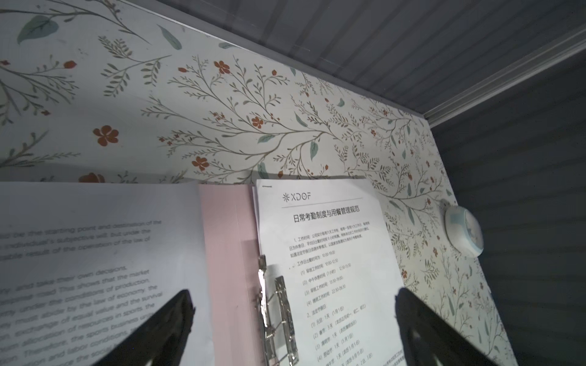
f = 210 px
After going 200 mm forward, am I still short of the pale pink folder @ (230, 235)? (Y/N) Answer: N
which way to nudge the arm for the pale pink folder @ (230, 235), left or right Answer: Should be left.
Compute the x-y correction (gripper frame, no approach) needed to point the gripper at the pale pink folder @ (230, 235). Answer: It's 58 mm to the left and 44 mm down in the gripper's frame.
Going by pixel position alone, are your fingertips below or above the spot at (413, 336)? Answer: In the image, the fingertips are above the spot at (413, 336).
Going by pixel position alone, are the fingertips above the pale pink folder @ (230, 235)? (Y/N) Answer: N.
